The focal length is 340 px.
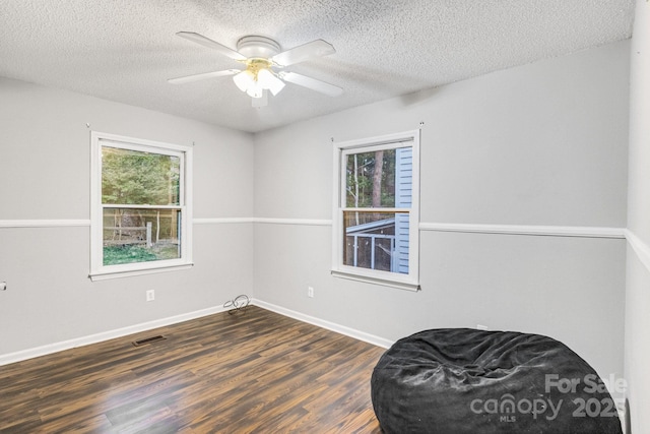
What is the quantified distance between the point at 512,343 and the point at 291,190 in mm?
2831

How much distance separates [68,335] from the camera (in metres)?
3.18

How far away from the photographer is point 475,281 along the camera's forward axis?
9.03 ft

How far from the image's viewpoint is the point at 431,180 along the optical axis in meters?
3.01

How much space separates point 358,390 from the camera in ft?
8.25

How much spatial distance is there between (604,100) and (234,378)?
10.8 ft

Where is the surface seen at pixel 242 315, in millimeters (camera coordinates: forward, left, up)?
(4270, 1043, -1242)

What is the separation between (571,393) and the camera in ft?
5.46

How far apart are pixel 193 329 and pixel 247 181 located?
2.00 meters

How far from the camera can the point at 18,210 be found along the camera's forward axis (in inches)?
115

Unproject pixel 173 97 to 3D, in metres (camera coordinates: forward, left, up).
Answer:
(3.27, 1.47, 1.16)

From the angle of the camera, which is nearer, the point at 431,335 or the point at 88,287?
the point at 431,335

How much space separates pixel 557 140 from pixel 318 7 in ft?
6.06

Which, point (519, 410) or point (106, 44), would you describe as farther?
point (106, 44)

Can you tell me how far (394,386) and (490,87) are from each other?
2304 millimetres

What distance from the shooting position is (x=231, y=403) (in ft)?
7.64

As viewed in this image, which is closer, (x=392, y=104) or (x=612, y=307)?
(x=612, y=307)

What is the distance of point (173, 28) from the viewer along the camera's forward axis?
2033 mm

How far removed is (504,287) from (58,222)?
3.90m

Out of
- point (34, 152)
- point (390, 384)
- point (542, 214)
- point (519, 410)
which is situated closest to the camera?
point (519, 410)

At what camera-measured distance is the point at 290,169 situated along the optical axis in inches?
166

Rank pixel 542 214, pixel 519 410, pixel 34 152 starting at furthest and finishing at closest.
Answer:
pixel 34 152
pixel 542 214
pixel 519 410

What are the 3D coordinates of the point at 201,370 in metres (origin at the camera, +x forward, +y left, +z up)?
(2.80, 1.02, -1.27)
